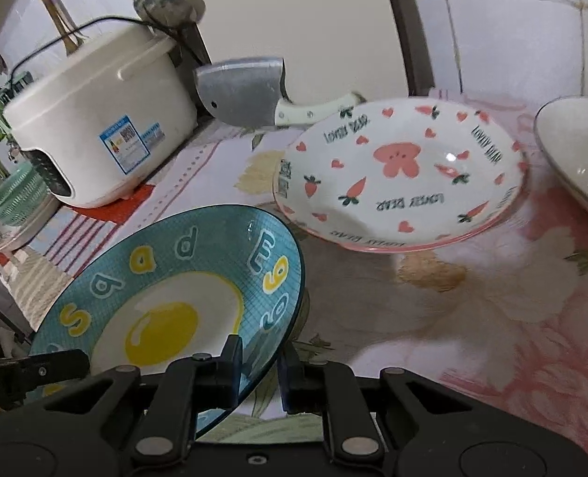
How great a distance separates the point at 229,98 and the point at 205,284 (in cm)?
32.4

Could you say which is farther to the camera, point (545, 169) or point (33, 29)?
point (33, 29)

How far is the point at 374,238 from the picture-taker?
0.239 metres

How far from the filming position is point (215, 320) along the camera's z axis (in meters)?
0.187

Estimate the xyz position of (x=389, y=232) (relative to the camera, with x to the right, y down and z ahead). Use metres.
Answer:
(0.068, -0.005, 0.242)

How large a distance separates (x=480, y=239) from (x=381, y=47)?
0.726ft

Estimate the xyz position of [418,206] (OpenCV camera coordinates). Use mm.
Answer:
(94, -25, 250)

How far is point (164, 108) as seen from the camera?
43.4cm

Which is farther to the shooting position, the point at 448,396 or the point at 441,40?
the point at 441,40

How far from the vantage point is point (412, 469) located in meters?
0.047

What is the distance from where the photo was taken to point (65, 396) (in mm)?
64

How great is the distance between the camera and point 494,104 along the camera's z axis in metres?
0.319

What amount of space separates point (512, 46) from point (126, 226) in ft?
1.596

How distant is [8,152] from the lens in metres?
1.019

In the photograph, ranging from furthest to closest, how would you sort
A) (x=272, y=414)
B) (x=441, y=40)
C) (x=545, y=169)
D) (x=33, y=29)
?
1. (x=33, y=29)
2. (x=441, y=40)
3. (x=545, y=169)
4. (x=272, y=414)

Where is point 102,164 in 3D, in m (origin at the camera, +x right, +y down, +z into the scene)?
(-0.237, -0.098, 0.383)

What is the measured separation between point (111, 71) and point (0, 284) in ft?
5.019

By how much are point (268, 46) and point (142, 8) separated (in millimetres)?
184

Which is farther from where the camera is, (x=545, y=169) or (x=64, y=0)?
(x=64, y=0)

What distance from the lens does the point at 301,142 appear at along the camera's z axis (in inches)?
12.37

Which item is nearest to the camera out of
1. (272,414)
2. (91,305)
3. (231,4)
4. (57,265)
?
(272,414)

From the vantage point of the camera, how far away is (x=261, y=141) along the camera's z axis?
1.289 feet

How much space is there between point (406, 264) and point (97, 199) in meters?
0.393
